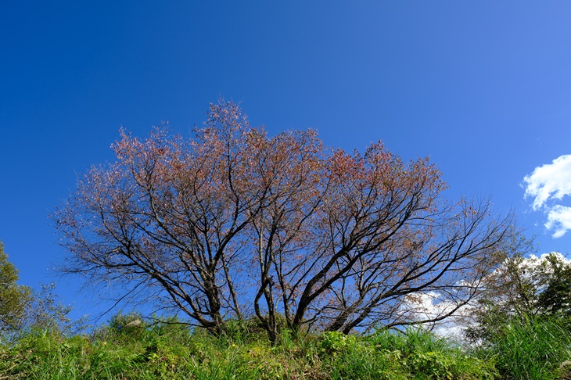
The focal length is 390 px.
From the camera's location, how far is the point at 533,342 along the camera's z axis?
491 centimetres

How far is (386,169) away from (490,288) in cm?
419

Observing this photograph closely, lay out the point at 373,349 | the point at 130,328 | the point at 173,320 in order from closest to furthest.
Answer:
the point at 373,349 → the point at 130,328 → the point at 173,320

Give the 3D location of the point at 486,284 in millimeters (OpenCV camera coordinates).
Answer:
(5514, 2590, 10602)

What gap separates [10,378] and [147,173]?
6666 mm

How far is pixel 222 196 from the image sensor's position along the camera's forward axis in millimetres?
11180

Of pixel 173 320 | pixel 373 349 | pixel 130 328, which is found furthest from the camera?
pixel 173 320

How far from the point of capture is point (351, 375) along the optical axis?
4.49 m

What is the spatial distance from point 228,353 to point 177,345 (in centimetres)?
74

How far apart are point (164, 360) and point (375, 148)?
8.13 metres

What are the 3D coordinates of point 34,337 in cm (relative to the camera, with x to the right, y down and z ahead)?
(-305, 179, 467)

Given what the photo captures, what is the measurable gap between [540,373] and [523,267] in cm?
1588

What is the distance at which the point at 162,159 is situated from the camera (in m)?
10.5

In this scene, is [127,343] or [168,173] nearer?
[127,343]

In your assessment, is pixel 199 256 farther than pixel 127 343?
Yes

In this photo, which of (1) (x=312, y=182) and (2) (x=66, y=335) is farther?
(1) (x=312, y=182)

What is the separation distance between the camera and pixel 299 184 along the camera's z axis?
10.9 m

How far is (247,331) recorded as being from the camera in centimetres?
757

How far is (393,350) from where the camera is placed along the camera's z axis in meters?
5.15

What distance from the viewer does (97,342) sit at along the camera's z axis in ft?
16.9

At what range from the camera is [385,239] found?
10.4m

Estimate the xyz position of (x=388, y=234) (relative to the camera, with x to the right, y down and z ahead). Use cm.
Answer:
(283, 124, 1062)

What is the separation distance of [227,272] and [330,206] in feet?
11.3
